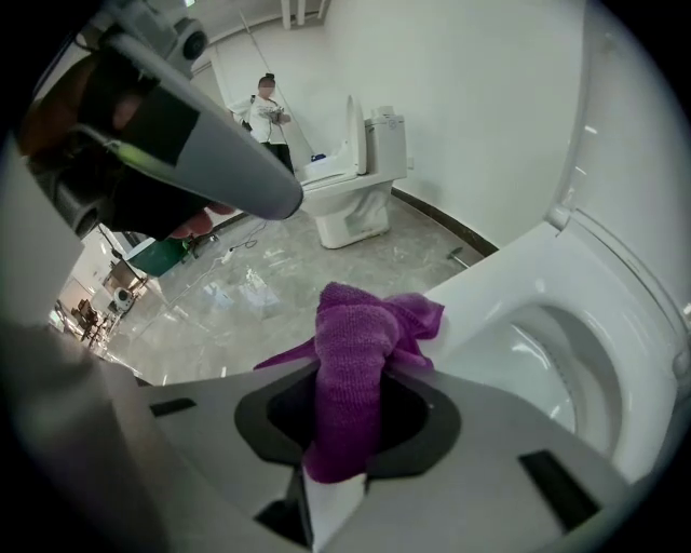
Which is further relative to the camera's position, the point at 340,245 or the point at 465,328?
the point at 340,245

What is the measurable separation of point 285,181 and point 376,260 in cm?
88.6

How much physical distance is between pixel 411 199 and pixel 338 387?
1554 mm

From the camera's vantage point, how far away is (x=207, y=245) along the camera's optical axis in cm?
197.2

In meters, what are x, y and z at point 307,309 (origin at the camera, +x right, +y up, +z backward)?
(-0.204, -0.156, -0.777)

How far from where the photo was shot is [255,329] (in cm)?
74.5

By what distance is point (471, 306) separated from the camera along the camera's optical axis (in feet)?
0.452

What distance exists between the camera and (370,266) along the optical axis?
90.4cm

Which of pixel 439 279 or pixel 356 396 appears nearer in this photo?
pixel 356 396

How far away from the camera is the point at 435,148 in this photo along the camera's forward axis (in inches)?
31.53

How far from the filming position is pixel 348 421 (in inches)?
2.57

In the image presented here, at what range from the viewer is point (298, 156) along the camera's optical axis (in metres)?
2.025

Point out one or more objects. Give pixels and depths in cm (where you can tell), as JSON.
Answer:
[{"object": "cloth", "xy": [356, 356], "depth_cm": 7.8}, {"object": "person", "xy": [265, 107]}]

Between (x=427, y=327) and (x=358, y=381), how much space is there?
0.230 ft

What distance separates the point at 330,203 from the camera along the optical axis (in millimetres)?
861

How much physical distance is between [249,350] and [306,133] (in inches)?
103.84

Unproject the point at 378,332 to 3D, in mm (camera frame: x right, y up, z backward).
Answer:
(16, -30, -88)

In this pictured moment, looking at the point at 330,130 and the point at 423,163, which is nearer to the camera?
the point at 423,163
